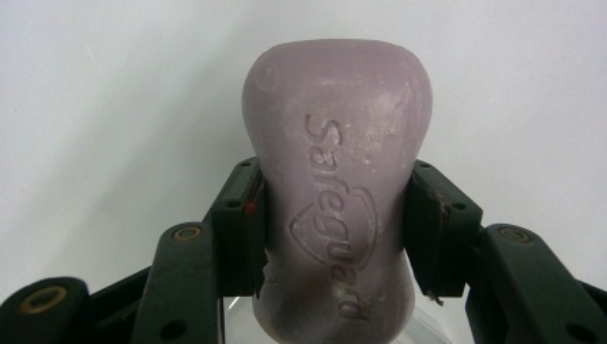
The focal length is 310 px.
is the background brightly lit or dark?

fairly bright

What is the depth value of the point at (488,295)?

around 6.4 cm

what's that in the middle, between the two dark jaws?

a bar of soap

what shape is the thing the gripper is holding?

it's a rounded hourglass shape that narrows in the middle.

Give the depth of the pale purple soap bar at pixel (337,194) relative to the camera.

around 7.0 cm

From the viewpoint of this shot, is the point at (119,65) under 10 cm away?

no

